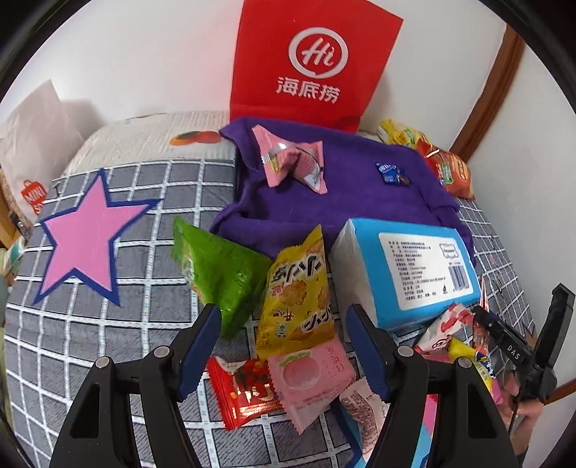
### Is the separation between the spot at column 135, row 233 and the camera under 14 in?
yes

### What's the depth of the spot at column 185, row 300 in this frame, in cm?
16

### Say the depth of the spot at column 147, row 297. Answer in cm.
15

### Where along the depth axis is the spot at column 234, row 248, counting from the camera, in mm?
150

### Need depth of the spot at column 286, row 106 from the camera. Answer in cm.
29

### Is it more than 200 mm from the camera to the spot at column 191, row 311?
no

